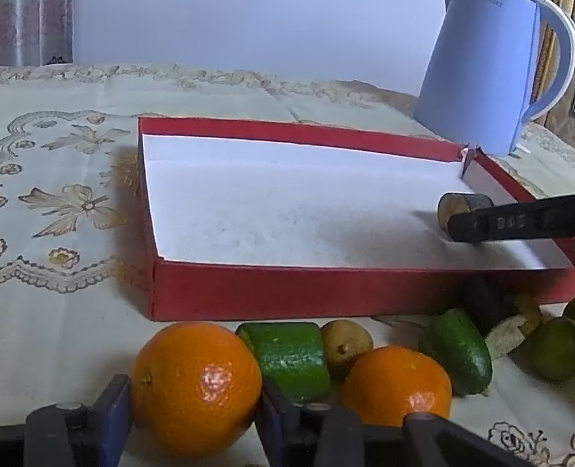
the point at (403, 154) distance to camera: 42 cm
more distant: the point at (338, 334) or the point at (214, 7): The point at (214, 7)
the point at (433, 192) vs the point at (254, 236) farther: The point at (433, 192)
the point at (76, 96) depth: 46 cm
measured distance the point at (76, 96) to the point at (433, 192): 38 cm
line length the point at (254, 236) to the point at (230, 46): 103 cm
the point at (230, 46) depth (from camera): 118 cm
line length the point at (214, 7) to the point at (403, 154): 92 cm
